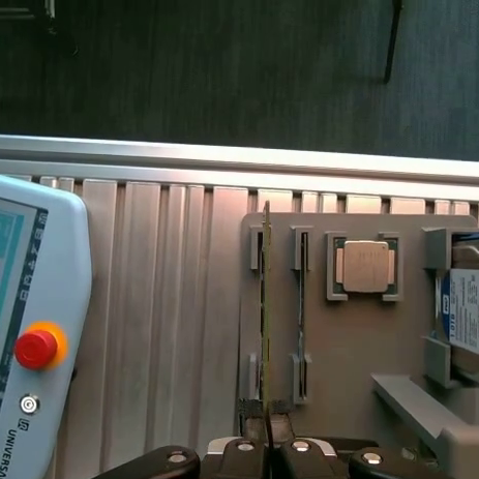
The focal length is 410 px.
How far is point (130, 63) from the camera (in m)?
1.227
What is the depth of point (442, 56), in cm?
123.6
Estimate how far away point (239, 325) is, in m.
0.364
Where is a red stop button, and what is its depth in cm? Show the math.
Position in the image: (35, 349)
Endpoints: (15, 350), (56, 350)
Size in the image = 56 - 15 = 41 px
Real size: about 3.0 cm
Distance from the camera = focal length * real size / size in the image = 410 * 3.0 / 41 = 30.0 cm
